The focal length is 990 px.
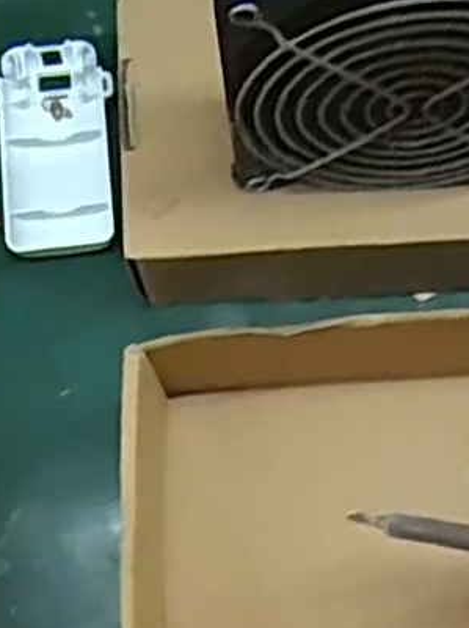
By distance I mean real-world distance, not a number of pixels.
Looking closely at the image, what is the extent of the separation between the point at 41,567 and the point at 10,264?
0.422 ft

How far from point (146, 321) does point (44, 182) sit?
0.075 meters

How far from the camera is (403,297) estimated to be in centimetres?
42.5

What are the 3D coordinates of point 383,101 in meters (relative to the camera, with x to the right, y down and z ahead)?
(0.047, -0.067, 0.321)

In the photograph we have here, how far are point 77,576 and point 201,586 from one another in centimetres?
4.9

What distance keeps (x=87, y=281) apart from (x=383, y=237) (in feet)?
0.418

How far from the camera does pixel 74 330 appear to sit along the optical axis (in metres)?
0.418

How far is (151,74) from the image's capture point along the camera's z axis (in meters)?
0.399

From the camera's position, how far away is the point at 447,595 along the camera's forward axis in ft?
1.205

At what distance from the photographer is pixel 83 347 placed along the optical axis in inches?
16.37

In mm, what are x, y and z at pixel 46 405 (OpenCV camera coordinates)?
(-77, 38, 409)

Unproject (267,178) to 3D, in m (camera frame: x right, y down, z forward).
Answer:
(0.012, -0.050, 0.374)

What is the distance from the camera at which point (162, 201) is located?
15.09 inches

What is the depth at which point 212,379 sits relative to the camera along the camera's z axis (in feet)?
1.274

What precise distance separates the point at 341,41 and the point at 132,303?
0.163 meters

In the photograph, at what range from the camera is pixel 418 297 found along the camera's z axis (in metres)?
0.426

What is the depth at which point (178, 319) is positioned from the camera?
0.418 m
